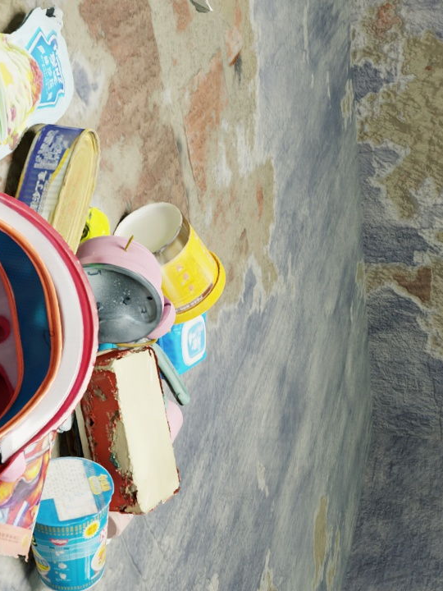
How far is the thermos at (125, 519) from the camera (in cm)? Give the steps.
Opposite edges: (178, 406), (109, 539)
Actual size parallel to the image plane ~ 18.4 cm
Apparent size = sqrt((178 - 109)**2 + (539 - 406)**2) = 150 px
Focal length ~ 750 px
Depth = focal length * actual size / apparent size = 750 * 18.4 / 150 = 92.0 cm
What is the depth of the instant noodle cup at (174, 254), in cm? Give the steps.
Opposite edges: (139, 207), (209, 308)
Actual size parallel to the image plane ~ 15.2 cm
Apparent size = sqrt((209 - 139)**2 + (308 - 207)**2) = 123 px
Depth = focal length * actual size / apparent size = 750 * 15.2 / 123 = 92.7 cm
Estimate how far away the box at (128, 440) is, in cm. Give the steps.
Opposite edges: (108, 351), (146, 513)
Actual size parallel to the image plane ~ 17.6 cm
Apparent size = sqrt((146 - 108)**2 + (513 - 351)**2) = 166 px
Depth = focal length * actual size / apparent size = 750 * 17.6 / 166 = 79.5 cm
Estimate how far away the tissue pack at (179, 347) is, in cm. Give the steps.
Opposite edges: (160, 346), (206, 314)
Actual size parallel to the image plane ~ 7.9 cm
Apparent size = sqrt((206 - 160)**2 + (346 - 314)**2) = 56 px
Depth = focal length * actual size / apparent size = 750 * 7.9 / 56 = 105.8 cm
